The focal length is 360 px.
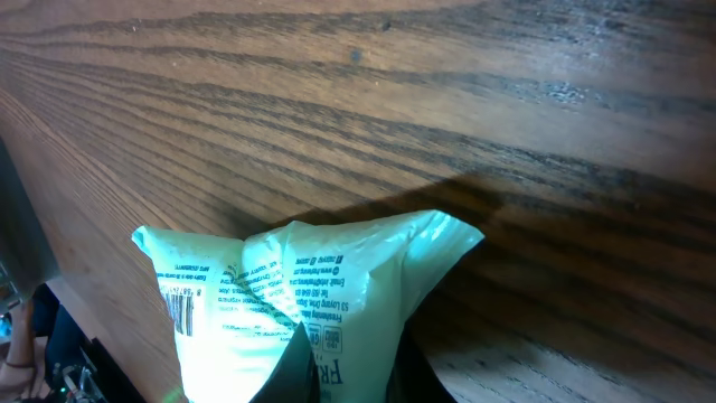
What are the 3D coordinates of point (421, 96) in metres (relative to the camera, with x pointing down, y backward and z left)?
(-0.022, -0.078, -0.014)

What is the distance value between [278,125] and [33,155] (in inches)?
13.11

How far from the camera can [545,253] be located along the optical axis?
7.4 centimetres

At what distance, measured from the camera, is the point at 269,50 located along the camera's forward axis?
0.327ft

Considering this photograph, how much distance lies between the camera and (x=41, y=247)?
450 mm

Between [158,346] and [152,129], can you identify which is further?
[158,346]

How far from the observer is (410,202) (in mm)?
89

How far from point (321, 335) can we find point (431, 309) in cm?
3.8

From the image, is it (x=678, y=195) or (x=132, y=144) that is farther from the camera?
(x=132, y=144)

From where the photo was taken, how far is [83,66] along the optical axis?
18.1 cm

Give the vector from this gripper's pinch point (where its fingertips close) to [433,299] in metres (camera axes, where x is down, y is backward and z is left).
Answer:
(-0.009, -0.001, -0.021)

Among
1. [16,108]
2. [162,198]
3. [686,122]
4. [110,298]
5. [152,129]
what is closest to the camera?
[686,122]

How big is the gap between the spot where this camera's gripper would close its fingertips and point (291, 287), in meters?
0.02

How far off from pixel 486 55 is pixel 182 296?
0.10 metres

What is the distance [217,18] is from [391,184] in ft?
0.24

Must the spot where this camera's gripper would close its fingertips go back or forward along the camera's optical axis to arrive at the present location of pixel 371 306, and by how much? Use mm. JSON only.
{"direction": "back", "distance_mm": 25}

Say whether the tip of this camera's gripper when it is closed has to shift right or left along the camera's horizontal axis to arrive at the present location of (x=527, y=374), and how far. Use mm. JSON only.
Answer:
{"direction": "right", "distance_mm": 42}

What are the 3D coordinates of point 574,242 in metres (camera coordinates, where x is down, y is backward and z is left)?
(0.008, -0.069, -0.042)

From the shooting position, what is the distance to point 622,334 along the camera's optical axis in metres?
0.07

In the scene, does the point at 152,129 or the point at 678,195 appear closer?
the point at 678,195

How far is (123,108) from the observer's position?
169 mm

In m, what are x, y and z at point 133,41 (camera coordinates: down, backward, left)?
(-0.062, -0.142, 0.087)

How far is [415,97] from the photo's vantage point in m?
0.08

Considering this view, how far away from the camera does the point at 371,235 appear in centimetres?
8.0

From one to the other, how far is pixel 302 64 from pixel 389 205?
0.04m

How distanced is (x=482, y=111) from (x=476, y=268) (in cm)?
3.6

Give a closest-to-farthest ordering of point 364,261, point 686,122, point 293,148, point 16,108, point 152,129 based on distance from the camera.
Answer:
point 686,122 < point 364,261 < point 293,148 < point 152,129 < point 16,108
